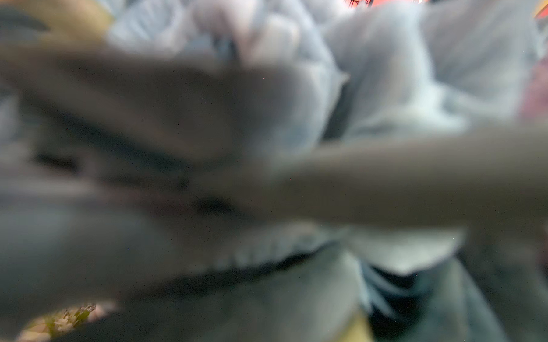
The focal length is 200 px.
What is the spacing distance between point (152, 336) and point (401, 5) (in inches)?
4.19

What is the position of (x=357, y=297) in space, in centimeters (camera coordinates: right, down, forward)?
(2.5, 3.5, 6.0)

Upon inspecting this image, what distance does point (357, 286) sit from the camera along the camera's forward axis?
62 millimetres

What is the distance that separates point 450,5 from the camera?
55 millimetres

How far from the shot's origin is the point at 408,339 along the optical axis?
2.54 inches

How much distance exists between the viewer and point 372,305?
0.07m

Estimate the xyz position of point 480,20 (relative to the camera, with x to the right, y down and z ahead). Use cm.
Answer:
(5.3, -3.6, 5.0)

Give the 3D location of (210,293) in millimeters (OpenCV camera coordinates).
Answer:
(-18, 33, 60)

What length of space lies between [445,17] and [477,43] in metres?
0.01

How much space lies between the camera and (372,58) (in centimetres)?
5.6

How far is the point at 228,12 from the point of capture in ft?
0.21

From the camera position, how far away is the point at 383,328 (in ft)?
0.21

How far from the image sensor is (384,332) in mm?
64

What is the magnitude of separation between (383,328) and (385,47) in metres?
0.08

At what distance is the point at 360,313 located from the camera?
59 millimetres
